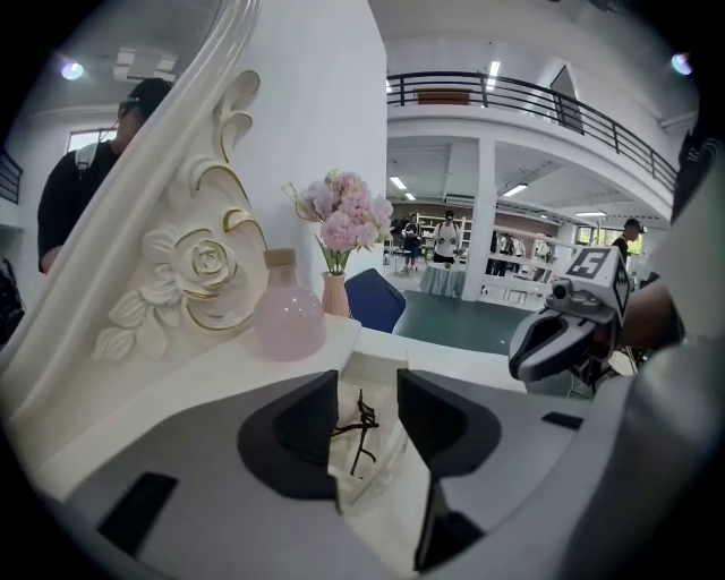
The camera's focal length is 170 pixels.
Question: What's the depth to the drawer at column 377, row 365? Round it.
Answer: Maybe 8 in.

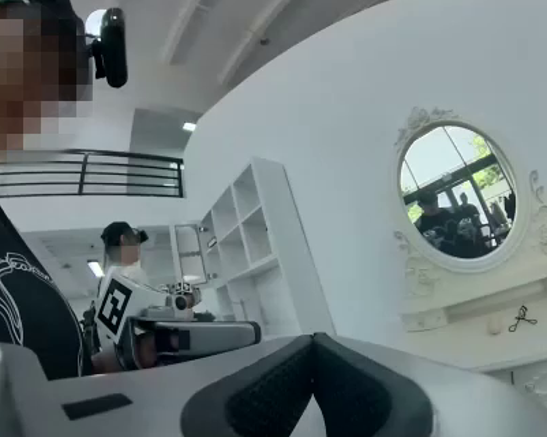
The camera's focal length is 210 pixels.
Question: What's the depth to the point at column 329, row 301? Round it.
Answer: Maybe 44 in.

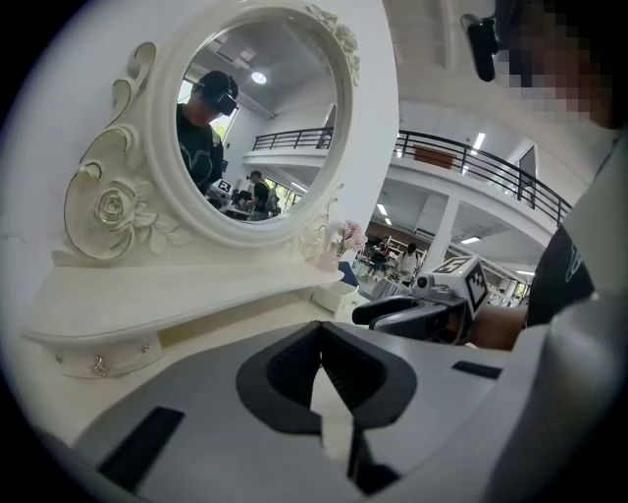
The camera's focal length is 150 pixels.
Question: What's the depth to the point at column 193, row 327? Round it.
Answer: Maybe 8 in.

